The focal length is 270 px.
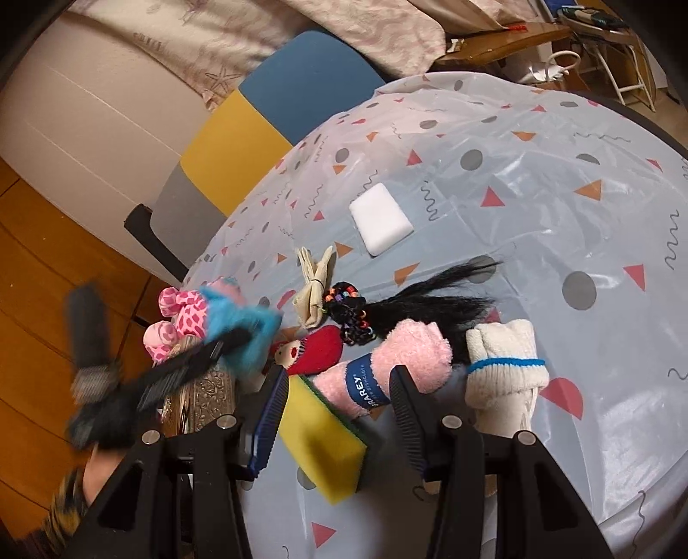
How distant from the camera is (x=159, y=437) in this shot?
0.063m

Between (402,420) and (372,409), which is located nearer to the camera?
(402,420)

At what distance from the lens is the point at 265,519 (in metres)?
0.211

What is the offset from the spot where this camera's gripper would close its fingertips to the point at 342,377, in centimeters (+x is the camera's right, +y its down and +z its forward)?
(0.2, 2.7, 8.1)

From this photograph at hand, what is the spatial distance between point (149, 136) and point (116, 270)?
0.837 meters

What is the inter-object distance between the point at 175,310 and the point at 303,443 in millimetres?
368

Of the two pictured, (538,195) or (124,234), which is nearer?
(538,195)

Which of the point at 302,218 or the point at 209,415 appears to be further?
the point at 302,218

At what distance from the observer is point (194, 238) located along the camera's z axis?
100.5cm

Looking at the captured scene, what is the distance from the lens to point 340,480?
0.157 meters

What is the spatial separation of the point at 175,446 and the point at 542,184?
0.333 m

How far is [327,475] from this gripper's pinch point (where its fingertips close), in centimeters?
9.1

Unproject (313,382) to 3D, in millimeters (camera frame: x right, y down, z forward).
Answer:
(-22, 74, 231)

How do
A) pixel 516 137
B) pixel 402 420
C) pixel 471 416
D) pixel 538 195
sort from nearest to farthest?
pixel 402 420 → pixel 471 416 → pixel 538 195 → pixel 516 137

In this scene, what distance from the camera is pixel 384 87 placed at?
0.555 m

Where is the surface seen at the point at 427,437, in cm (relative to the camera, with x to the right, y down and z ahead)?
(2.8, 4.3, 7.1)

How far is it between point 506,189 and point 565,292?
0.425 feet

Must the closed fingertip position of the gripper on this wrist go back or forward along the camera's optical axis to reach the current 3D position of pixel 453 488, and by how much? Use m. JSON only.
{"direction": "back", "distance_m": 0.081}

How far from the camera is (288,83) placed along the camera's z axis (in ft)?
2.051

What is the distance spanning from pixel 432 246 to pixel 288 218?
34.9 cm

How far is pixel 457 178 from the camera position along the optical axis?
0.851ft

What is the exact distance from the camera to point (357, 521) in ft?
0.530

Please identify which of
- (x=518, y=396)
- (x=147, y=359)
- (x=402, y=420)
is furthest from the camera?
(x=147, y=359)

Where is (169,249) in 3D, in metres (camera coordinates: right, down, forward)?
(-0.805, -0.244, 1.060)

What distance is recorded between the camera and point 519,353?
0.128 meters

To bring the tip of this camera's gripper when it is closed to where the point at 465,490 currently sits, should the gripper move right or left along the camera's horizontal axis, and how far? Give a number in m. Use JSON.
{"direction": "right", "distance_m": 0.030}

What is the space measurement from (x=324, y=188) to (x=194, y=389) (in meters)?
0.379
